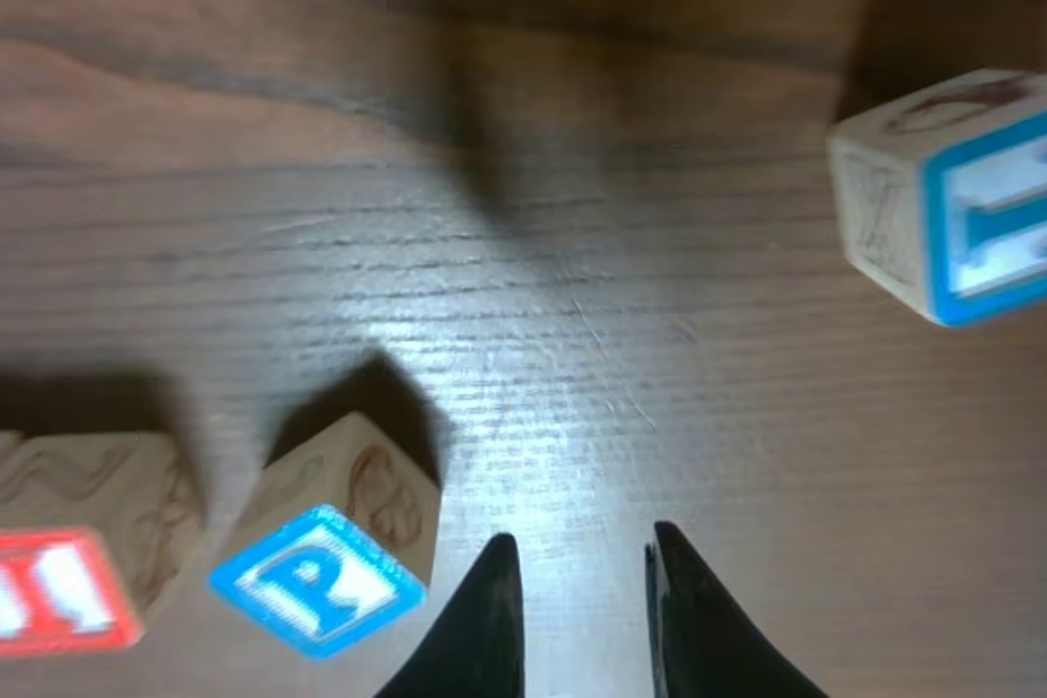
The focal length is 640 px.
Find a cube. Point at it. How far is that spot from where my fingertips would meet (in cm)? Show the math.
Where the fingertips would meet: pixel (567, 583), depth ≈ 9.5 cm
Cube: pixel (75, 520), depth ≈ 11.2 cm
Forward = object depth − fingertip depth = 11.2 − 9.5 = 1.7 cm
Right of the fingertips ≈ -8.7 cm
Down from the fingertips ≈ -0.5 cm
Distance = √(forward² + right² + down²) = √(1.7² + (-8.7)² + (-0.5)²) = 8.9 cm
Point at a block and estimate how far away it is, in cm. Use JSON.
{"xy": [987, 167], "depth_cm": 9.2}
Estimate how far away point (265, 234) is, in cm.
11.9
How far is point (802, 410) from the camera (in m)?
0.146
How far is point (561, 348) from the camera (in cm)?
13.5
